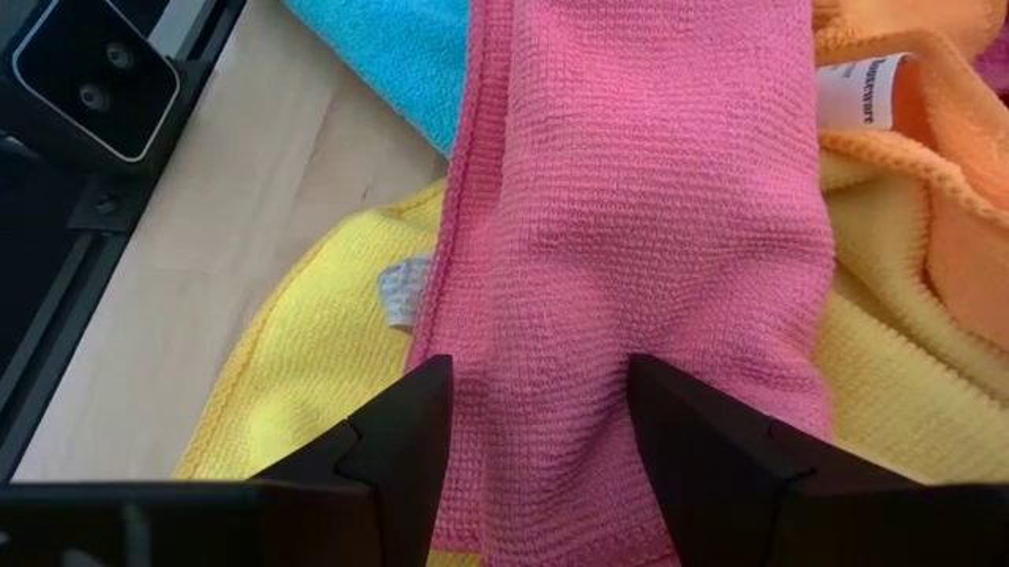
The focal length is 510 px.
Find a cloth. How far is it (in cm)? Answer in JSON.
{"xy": [398, 38], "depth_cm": 15.9}
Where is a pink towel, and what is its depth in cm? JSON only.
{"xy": [636, 235], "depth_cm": 9.9}
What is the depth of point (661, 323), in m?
0.104
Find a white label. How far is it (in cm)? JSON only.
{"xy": [853, 84], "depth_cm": 12.0}
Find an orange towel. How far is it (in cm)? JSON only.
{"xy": [948, 144], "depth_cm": 11.0}
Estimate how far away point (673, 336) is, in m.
0.104
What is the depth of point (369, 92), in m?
0.191
